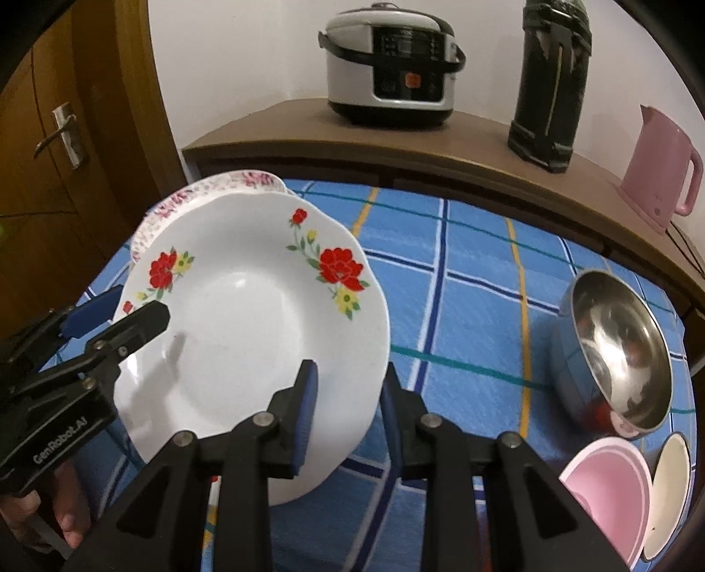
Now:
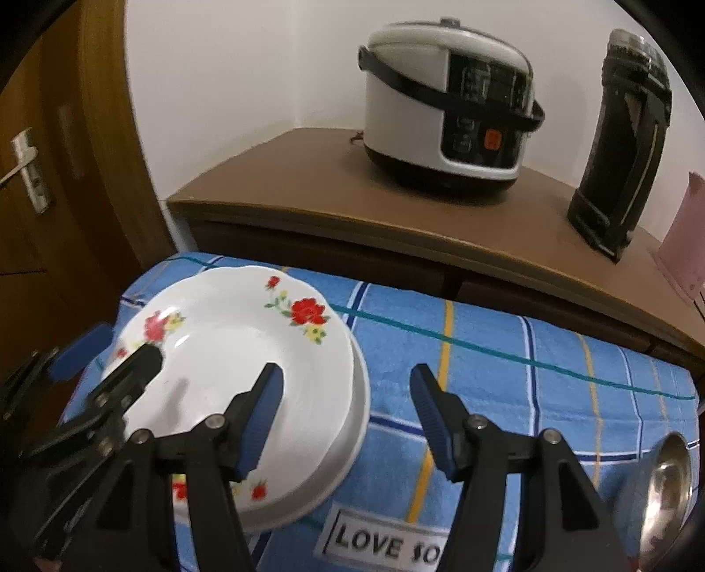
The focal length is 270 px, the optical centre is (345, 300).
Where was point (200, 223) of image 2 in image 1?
[207, 163]
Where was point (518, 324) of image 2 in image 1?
[437, 200]
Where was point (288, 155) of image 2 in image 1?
[276, 116]
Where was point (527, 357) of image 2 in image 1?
[440, 217]
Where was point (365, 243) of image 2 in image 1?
[320, 157]
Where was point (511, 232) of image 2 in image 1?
[435, 143]
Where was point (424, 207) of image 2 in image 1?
[365, 133]
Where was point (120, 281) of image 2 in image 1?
[140, 219]
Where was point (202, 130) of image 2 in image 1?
[209, 100]
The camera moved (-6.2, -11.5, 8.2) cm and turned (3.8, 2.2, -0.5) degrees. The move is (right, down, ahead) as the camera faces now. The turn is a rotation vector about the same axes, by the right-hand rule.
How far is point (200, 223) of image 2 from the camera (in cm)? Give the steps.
Match in image 1: (207, 163)
Lens distortion: too large to triangulate
Estimated depth ≈ 30.7 cm
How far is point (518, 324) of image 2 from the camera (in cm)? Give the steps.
Match in image 1: (437, 200)
Lens distortion: too large to triangulate
Estimated depth ≈ 20.8 cm
